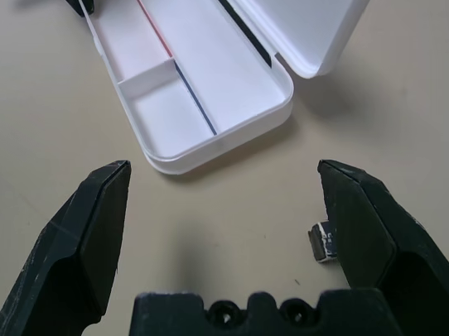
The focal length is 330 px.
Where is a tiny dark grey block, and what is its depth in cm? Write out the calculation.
Position in the image: (323, 242)
Edge pixels: (318, 223), (327, 260)
Apparent span = √((327 - 318)² + (260 - 223)²) = 38 px
True span ≈ 1.6 cm
Distance = focal length × true span / apparent span = 330 × 1.6 / 38 = 13.9 cm
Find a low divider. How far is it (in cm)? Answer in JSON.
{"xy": [145, 78], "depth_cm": 20.6}
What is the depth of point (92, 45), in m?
0.242
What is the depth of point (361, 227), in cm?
9.0
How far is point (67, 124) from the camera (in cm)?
20.6
